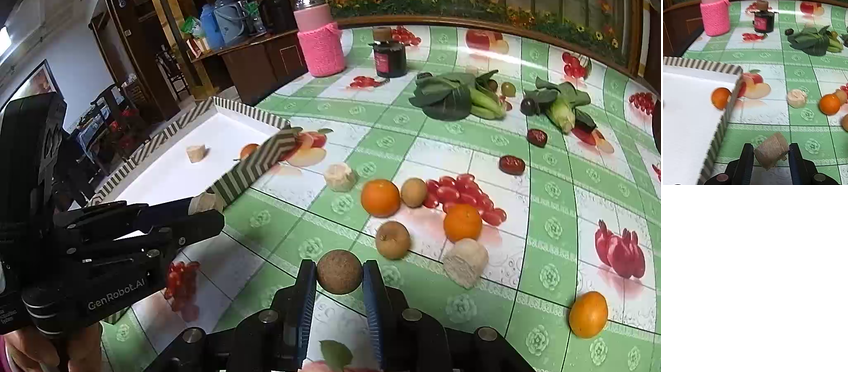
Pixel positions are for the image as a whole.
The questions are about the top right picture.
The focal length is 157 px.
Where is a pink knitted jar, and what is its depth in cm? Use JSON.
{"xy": [715, 11], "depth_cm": 33.3}
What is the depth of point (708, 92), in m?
0.24
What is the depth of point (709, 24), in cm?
35.9
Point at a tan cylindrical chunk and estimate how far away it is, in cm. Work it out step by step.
Position in the image: (771, 150)
Opposite edges: (757, 160), (787, 141)
Size in pixels = sqrt((787 - 757)**2 + (160 - 141)**2) = 36 px
True size ~ 2.6 cm
Depth = focal length * true size / size in pixels = 157 * 2.6 / 36 = 11.3 cm
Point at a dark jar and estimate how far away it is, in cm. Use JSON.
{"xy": [764, 20], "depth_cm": 37.4}
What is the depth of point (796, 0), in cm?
96.1
